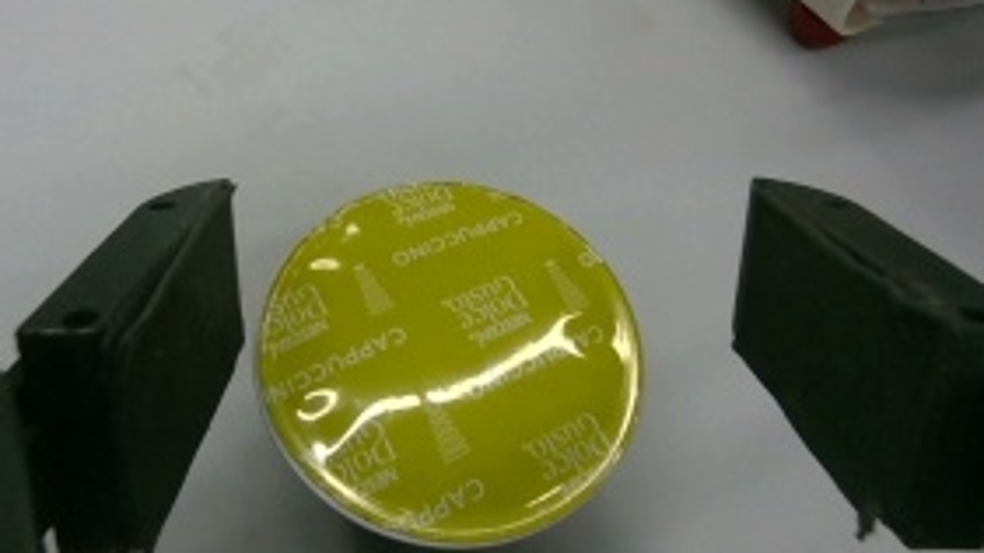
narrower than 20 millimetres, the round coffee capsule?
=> Nope
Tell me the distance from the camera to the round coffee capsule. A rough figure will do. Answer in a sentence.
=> The estimated depth of the round coffee capsule from the camera is 102 millimetres.
